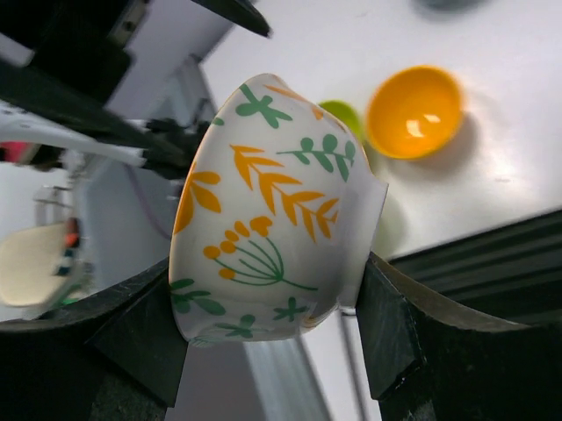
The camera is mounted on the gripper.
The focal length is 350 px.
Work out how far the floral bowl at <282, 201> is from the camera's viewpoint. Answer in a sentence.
That's 10.1 centimetres.
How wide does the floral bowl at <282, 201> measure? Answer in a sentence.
I'd say 6.4 centimetres.
